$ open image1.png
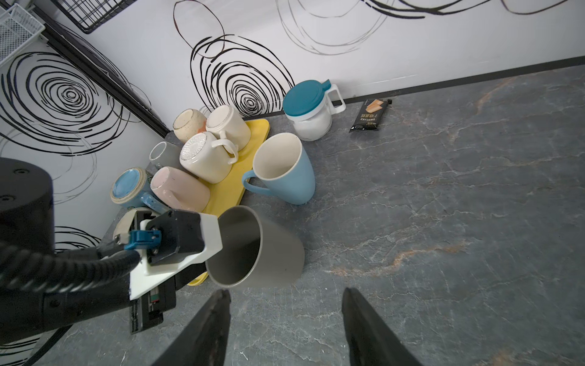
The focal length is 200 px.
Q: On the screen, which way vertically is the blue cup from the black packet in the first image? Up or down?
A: down
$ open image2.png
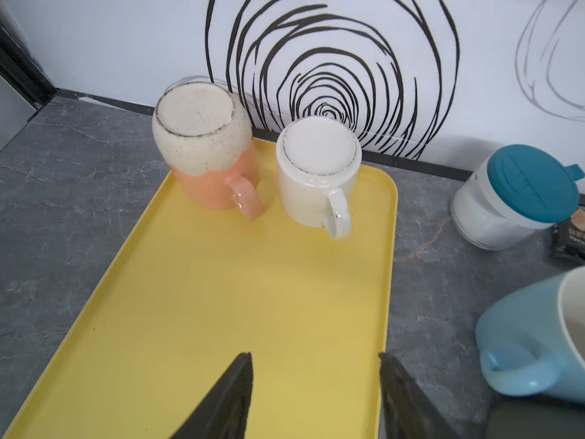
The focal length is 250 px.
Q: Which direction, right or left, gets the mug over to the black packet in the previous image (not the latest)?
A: right
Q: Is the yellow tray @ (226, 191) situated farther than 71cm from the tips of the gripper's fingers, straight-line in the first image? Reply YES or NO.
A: NO
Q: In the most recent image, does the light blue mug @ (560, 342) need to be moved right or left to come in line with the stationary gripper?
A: left
